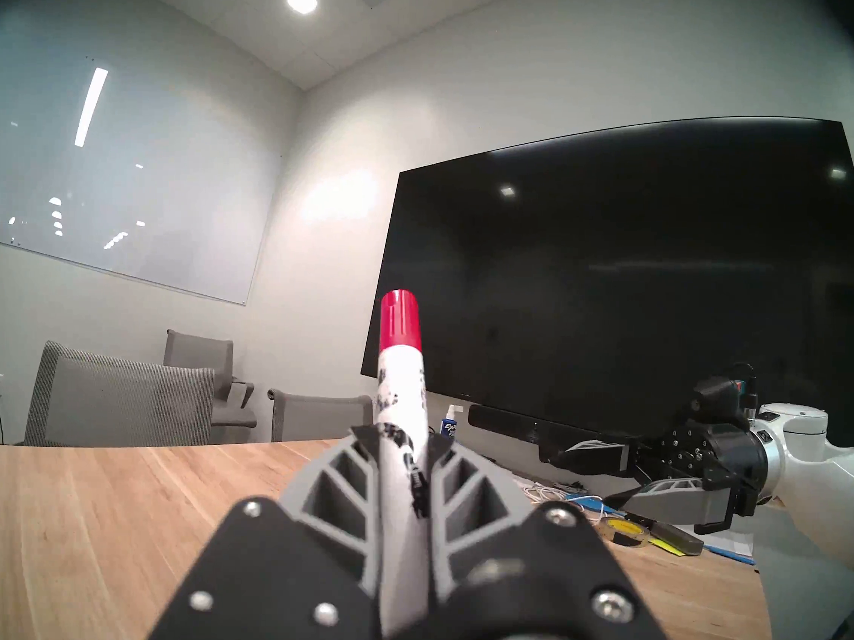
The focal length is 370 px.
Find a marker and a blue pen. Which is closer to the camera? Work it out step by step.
Marker: at (401, 391), depth ≈ 13.2 cm
Blue pen: at (729, 554), depth ≈ 65.1 cm
Comparison: 13.2 < 65.1
Closer: marker
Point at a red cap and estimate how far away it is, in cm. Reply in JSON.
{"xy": [398, 298], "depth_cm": 17.0}
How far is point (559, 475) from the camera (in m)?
1.157
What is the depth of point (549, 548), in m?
0.067
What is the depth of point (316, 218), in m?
2.247
